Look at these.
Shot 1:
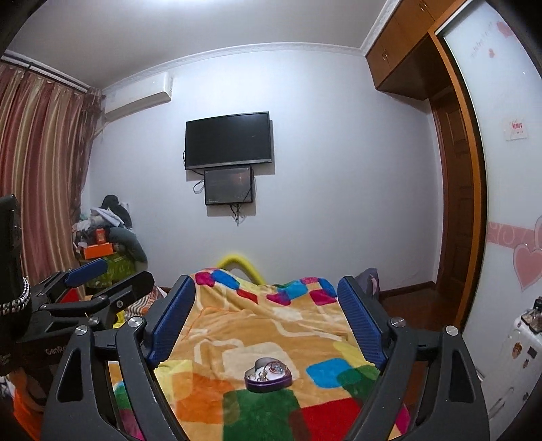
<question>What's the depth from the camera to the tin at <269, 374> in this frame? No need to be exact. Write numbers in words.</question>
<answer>Thirty-eight centimetres</answer>
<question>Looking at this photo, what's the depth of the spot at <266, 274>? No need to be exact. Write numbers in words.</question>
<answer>One hundred seventy-seven centimetres</answer>
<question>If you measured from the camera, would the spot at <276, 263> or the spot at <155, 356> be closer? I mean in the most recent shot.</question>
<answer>The spot at <155, 356></answer>
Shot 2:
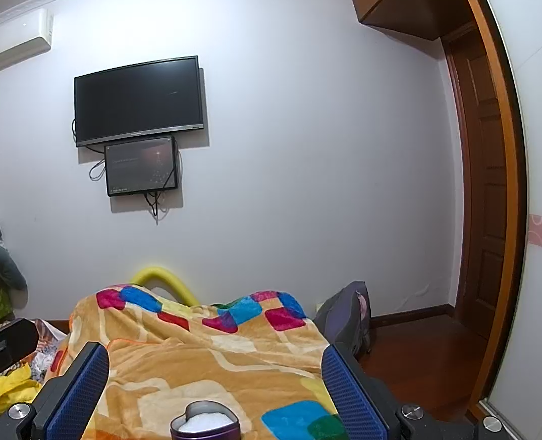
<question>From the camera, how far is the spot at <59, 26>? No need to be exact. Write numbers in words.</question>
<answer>One hundred forty-two centimetres</answer>
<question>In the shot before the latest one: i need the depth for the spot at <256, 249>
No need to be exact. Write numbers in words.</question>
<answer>One hundred seventy-five centimetres</answer>
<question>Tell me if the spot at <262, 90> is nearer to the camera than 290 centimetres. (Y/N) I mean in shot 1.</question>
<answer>Y</answer>
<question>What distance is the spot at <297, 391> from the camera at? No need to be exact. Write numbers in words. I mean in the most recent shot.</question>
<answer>Forty-nine centimetres</answer>
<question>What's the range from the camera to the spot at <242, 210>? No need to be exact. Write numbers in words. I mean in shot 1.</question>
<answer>One hundred seventy-two centimetres</answer>
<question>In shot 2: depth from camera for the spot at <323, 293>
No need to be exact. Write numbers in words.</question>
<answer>One hundred eighty-seven centimetres</answer>
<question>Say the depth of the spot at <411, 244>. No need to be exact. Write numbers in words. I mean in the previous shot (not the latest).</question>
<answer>One hundred sixty-eight centimetres</answer>
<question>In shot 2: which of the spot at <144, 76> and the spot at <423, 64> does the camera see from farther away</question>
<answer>The spot at <423, 64></answer>
